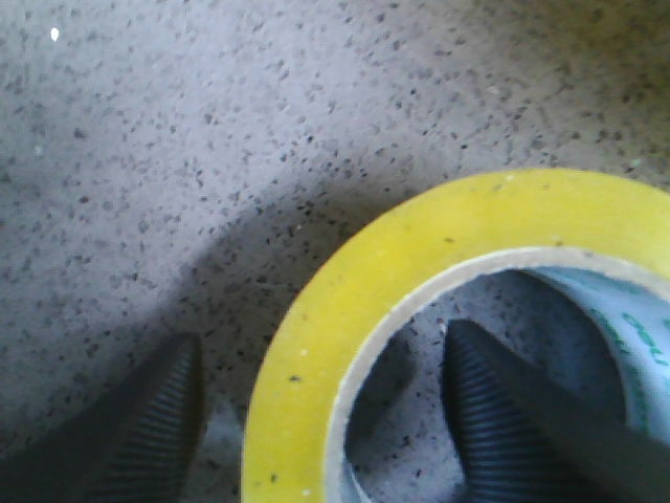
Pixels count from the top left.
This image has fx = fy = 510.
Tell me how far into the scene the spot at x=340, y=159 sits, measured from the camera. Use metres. 0.152m, roughly.
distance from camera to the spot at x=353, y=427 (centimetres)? I'd estimate 14.4cm.
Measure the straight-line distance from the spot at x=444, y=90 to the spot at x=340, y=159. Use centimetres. Straight line: 3.7cm.
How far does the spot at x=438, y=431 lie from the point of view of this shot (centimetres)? The spot at x=438, y=431 sits about 14.5cm away.
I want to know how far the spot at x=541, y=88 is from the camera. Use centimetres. 15.1cm or so.
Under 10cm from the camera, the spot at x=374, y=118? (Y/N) N
